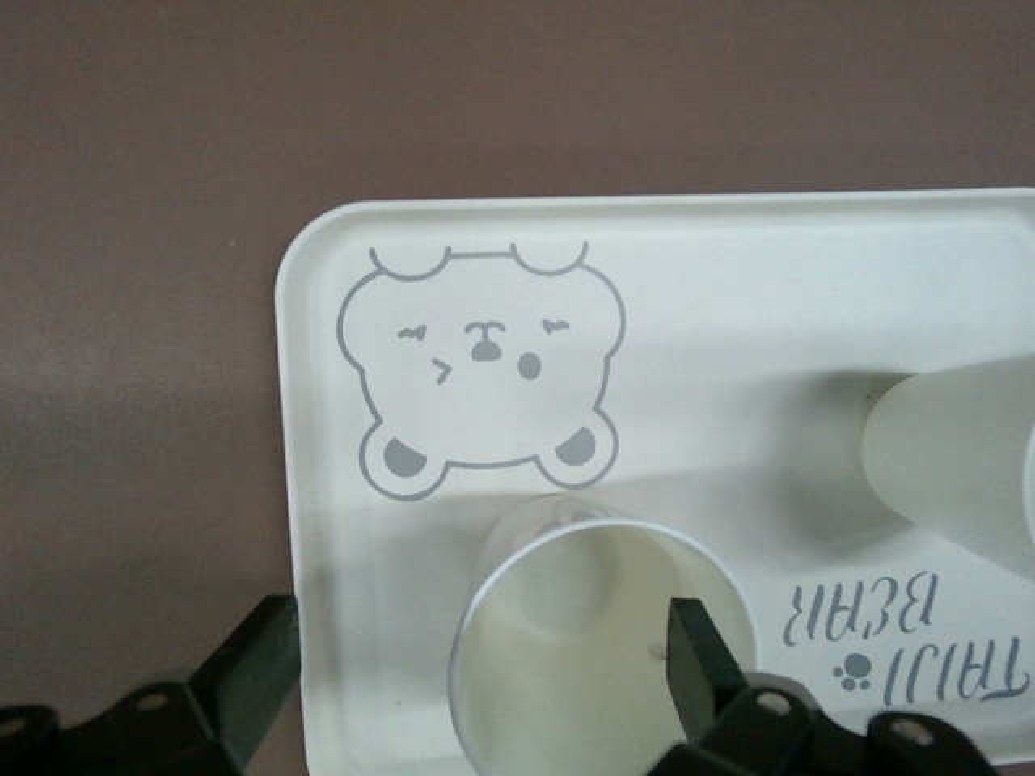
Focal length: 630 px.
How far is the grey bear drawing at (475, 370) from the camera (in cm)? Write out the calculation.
Actual size: about 9.1 cm
Edge pixels: (358, 376), (610, 365)
Size in pixels = sqrt((610 - 358)^2 + (376 - 365)^2) = 252 px
Depth = focal length * actual size / size in pixels = 630 * 9.1 / 252 = 22.8 cm
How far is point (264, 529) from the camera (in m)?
0.22
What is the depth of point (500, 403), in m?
0.23
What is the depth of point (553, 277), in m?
0.23
